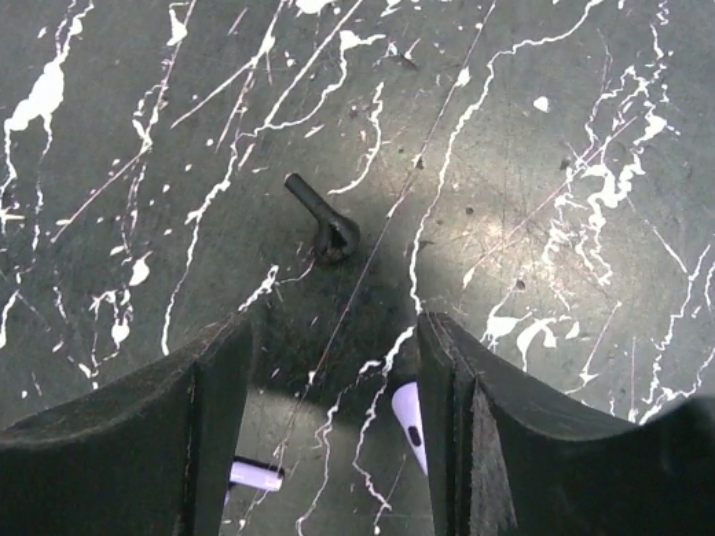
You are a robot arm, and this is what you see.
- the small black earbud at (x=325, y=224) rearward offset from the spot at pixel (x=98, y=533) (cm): 12
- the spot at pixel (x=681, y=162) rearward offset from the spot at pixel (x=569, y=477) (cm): 12
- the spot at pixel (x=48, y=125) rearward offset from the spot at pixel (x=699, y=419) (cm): 15
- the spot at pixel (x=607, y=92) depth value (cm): 17
